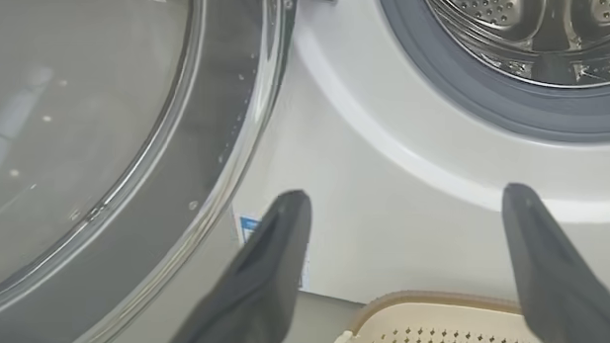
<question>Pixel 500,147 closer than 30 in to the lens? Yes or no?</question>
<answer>yes</answer>
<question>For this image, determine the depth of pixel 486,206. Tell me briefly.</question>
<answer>Somewhere near 17.2 in.</answer>
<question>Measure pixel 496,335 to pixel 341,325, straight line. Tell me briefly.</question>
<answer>7.3 in</answer>
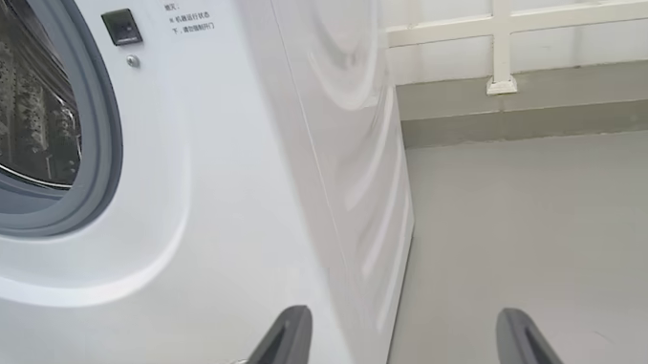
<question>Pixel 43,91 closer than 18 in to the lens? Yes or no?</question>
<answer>no</answer>
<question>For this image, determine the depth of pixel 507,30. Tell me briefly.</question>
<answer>Somewhere near 37.9 in.</answer>
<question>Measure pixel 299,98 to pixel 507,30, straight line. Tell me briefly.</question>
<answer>30.1 in</answer>
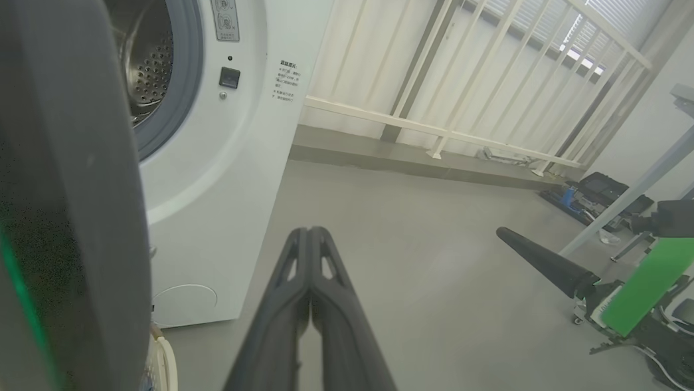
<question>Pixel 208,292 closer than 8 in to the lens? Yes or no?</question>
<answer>no</answer>
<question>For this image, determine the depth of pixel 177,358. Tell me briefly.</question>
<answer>Somewhere near 20.6 in.</answer>
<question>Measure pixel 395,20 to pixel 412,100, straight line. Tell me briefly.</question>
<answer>13.2 in</answer>
